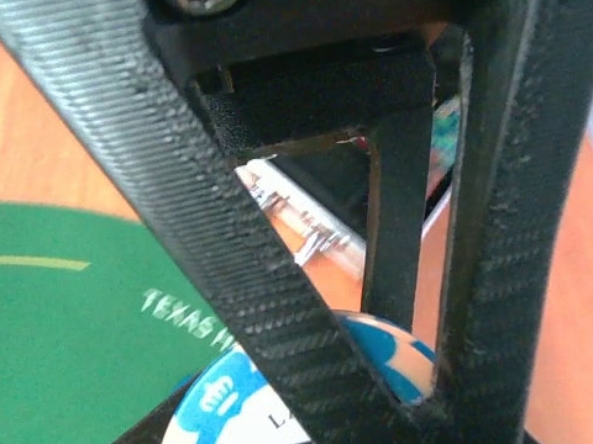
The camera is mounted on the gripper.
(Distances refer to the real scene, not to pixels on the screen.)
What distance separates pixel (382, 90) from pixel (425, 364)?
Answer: 5.5 cm
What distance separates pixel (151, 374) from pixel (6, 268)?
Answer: 9.7 cm
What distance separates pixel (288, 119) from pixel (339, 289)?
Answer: 24.5 cm
